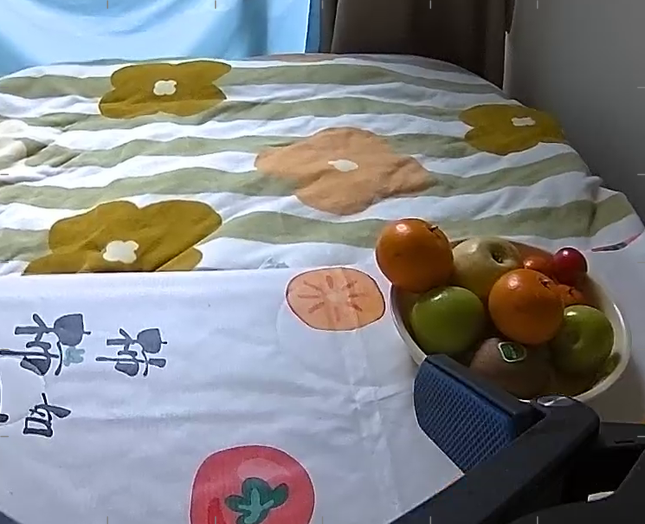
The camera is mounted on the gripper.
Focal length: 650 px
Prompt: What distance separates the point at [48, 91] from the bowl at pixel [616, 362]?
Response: 124.5 centimeters

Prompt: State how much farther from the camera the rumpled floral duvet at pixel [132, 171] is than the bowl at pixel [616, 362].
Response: 58.8 centimeters

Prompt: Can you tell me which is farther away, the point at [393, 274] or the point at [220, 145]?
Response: the point at [220, 145]

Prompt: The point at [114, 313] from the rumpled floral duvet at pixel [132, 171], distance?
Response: 59.3 centimeters

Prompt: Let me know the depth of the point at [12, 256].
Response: 86.3 centimeters

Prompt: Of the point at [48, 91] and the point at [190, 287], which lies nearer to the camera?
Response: the point at [190, 287]

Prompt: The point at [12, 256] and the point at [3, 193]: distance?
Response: 18.3 centimeters

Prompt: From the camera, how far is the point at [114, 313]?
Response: 50.5 centimeters

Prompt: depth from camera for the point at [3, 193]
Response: 98.4 centimeters

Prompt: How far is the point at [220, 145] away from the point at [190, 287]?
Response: 63.8 centimeters

